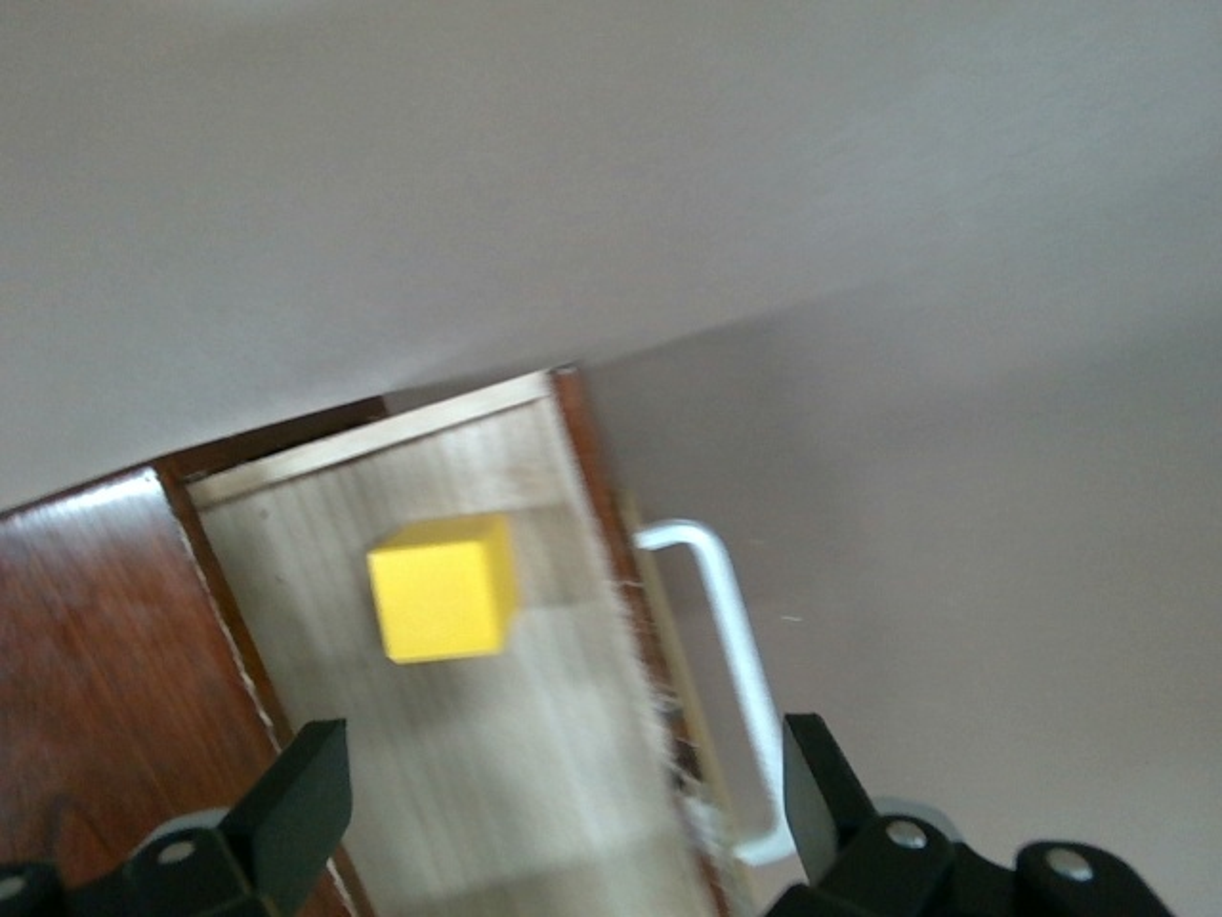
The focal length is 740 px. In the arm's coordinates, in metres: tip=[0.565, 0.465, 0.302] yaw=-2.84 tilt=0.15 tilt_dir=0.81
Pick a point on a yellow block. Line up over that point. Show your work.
Yellow block: pixel (443, 581)
Going straight down, the gripper lands at: (629, 552)
Gap right in the image ≈ -0.067 m
Gap up in the image ≈ -0.005 m
Image right, in the arm's axes = (cos(yaw), sin(yaw)) = (cos(-2.84), sin(-2.84)) = (-0.955, -0.297)
Image up, in the arm's axes = (-sin(yaw), cos(yaw)) = (0.297, -0.955)
Move = gap right × image right + gap up × image up = -0.067 × (-0.955, -0.297) + (-0.005) × (0.297, -0.955) = (0.062, 0.025) m
New position = tip + move = (0.565, 0.465) + (0.062, 0.025) = (0.627, 0.490) m
Length of the move = √(0.062² + 0.025²) = 0.067 m
Lined up already (within 0.02 m)? 0.067 ≥ 0.02, so no
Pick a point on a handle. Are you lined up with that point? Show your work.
Handle: pixel (774, 845)
Going straight down, the gripper lands at: (629, 552)
Gap right in the image ≈ 0.078 m
Gap up in the image ≈ -0.254 m
Image right, in the arm's axes = (cos(yaw), sin(yaw)) = (cos(-2.84), sin(-2.84)) = (-0.955, -0.297)
Image up, in the arm's axes = (-sin(yaw), cos(yaw)) = (0.297, -0.955)
Move = gap right × image right + gap up × image up = 0.078 × (-0.955, -0.297) + (-0.254) × (0.297, -0.955) = (-0.150, 0.219) m
New position = tip + move = (0.565, 0.465) + (-0.150, 0.219) = (0.415, 0.684) m
Length of the move = √((-0.150)² + 0.219²) = 0.265 m
Lined up (within 0.02 m)? 0.265 ≥ 0.02, so no
